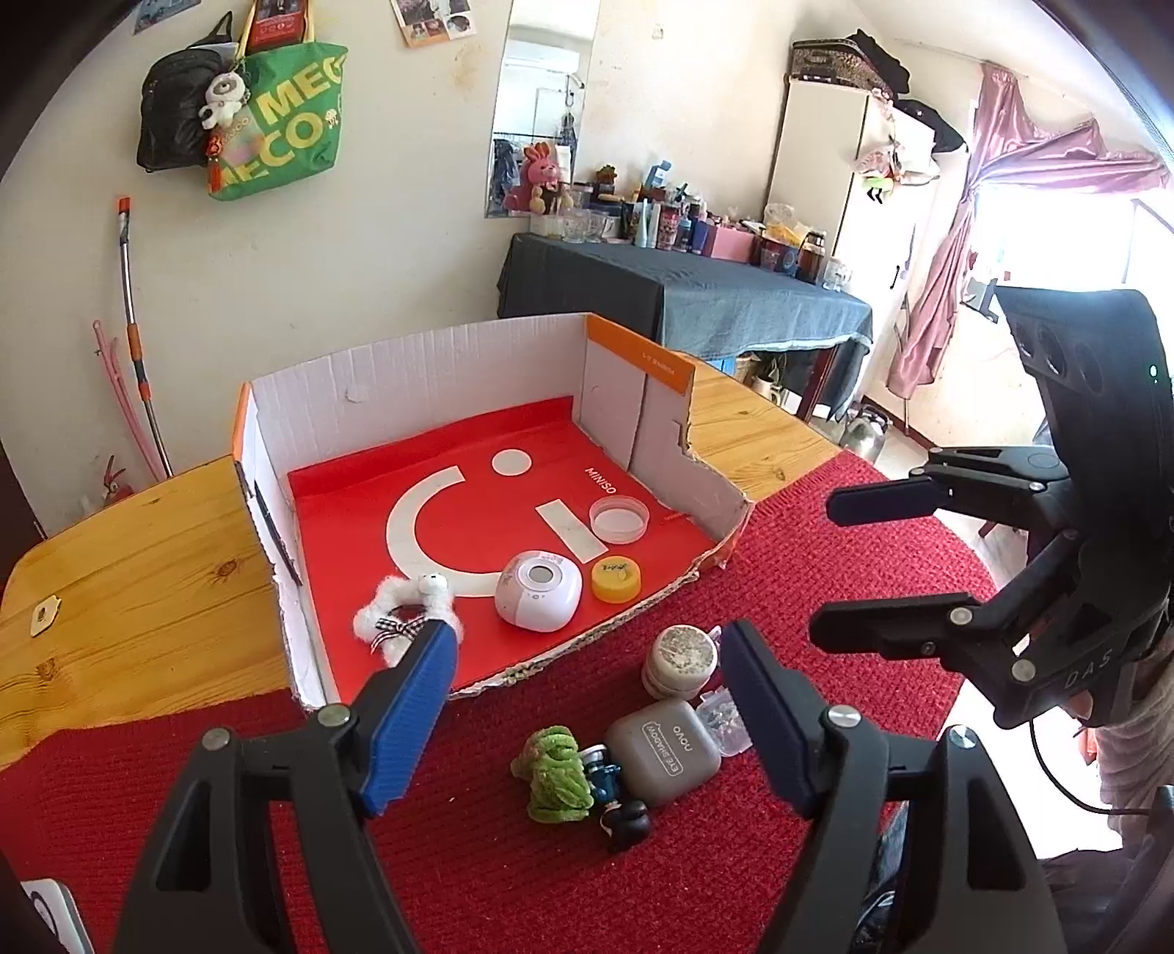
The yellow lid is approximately 0.03 m in width.
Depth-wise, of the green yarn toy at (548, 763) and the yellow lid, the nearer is the green yarn toy.
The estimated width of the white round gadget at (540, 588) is 0.05 m.
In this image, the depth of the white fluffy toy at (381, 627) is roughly 0.21 m.
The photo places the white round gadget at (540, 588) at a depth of 0.24 m.
